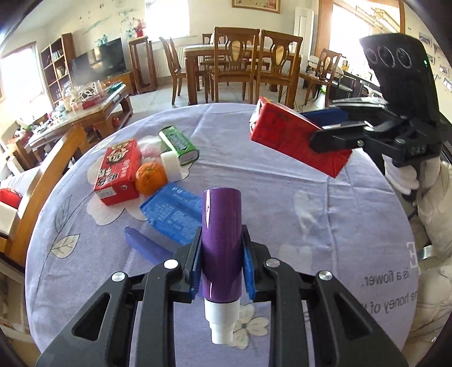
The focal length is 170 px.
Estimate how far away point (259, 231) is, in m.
0.14
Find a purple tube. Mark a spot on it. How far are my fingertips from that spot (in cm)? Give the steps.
Where the fingertips would meet: at (221, 233), depth ≈ 13.1 cm
Purple tube: at (222, 203), depth ≈ 9.2 cm
Forward = object depth − fingertip depth = 9.2 − 13.1 = -3.9 cm
Right of the fingertips ≈ 0.0 cm
Down from the fingertips ≈ -2.7 cm
Total distance = √(forward² + right² + down²) = √((-3.9)² + 0.0² + (-2.7)²) = 4.7 cm
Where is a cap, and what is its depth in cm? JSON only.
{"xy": [222, 316], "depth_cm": 7.9}
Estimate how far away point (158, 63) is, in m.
2.41
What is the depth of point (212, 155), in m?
0.21
